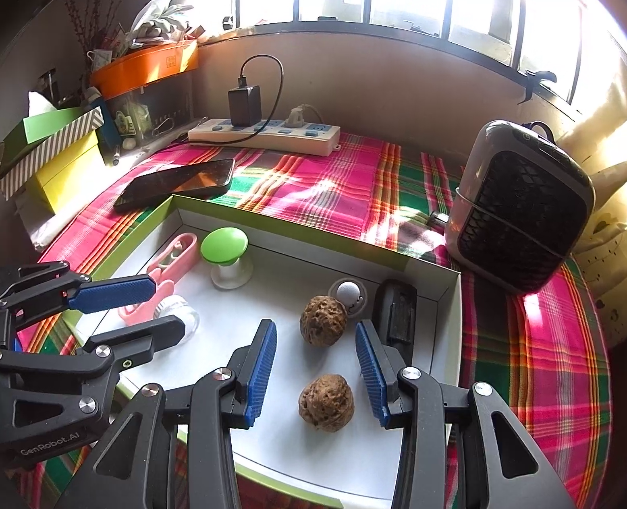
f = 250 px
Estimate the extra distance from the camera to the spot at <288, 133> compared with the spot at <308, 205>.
Something like 88mm.
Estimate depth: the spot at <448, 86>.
It's roughly 306mm from the lens.
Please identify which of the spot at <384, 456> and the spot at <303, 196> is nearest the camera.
Pretty sure it's the spot at <384, 456>.
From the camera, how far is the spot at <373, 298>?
The depth is 168mm.
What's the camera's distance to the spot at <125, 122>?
I'd say 372mm.
